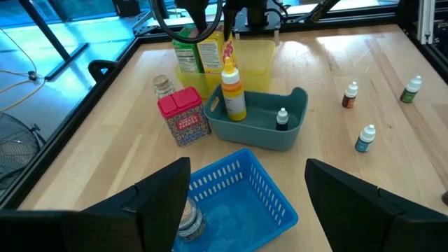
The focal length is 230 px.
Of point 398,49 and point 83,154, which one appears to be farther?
point 398,49

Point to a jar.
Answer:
[188,218]

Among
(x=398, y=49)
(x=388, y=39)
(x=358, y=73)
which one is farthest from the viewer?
(x=388, y=39)

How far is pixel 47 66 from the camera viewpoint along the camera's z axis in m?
2.56

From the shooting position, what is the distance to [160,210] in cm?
7.2

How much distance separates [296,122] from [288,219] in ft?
0.59

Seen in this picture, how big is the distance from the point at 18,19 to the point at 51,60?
4.940 feet

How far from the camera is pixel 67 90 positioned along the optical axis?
221.3 cm

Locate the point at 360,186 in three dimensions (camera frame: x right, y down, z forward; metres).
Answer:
(0.045, 0.019, 0.075)

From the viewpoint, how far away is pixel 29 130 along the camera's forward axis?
1.32 meters

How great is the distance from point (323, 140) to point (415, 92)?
17.6 cm

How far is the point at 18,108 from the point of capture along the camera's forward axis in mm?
2113

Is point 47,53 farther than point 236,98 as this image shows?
Yes

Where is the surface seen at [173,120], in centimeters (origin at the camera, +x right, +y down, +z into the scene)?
(-8.1, -1.3, 34.9)

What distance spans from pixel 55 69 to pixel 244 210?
2.98 m

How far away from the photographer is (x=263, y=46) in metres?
0.50

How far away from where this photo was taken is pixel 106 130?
454 millimetres

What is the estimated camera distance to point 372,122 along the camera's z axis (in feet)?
1.22

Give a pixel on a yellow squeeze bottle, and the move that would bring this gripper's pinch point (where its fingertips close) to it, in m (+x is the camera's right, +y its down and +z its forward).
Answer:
(232, 94), offset (0.001, -0.074, 0.262)
